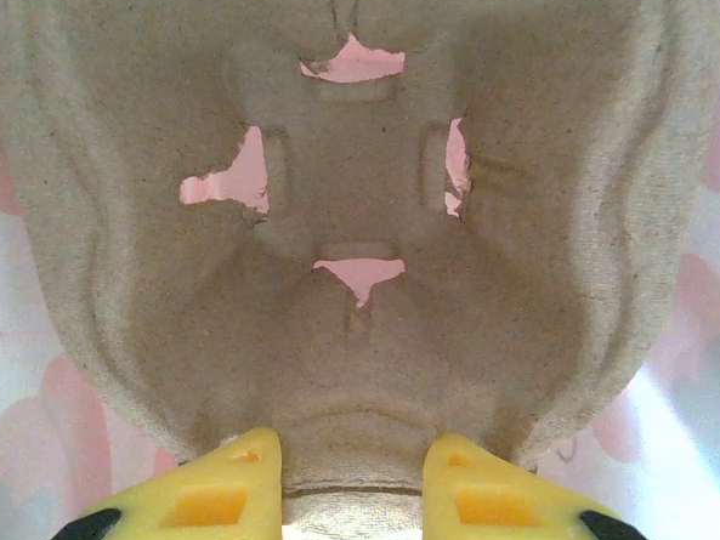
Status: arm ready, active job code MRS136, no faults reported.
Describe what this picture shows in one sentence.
Two yellow gripper fingers are at the edge of a grey-brown moulded carrier with ragged openings, which lies on a pink and white patterned surface.
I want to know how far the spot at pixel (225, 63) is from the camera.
9.6 cm.
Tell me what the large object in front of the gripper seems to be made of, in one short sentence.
It seems to be made of moulded paper pulp.
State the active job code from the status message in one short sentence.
The active job code is MRS136.
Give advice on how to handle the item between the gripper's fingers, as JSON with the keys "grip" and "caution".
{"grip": "Pinch the rim gently between the two fingers", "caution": "Avoid pulling near the torn openings, as they could rip further"}
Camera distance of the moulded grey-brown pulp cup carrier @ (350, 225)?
11.8 cm.
